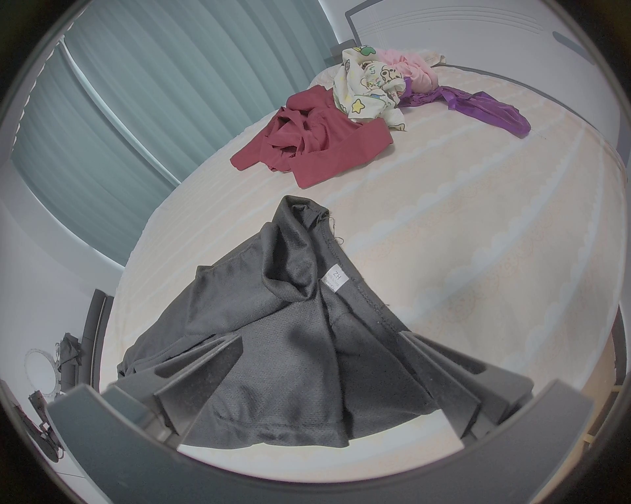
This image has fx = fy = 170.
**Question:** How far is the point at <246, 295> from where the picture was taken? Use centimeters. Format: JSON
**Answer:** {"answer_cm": 16.1}

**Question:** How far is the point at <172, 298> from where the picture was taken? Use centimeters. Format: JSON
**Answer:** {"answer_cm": 25.5}

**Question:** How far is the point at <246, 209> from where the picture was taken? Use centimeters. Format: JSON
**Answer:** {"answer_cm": 28.4}

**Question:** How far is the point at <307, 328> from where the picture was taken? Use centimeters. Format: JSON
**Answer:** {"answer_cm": 12.5}

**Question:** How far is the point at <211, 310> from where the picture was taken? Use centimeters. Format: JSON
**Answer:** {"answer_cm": 16.7}

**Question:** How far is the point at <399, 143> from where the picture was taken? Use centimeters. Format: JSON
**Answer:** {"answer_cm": 21.4}

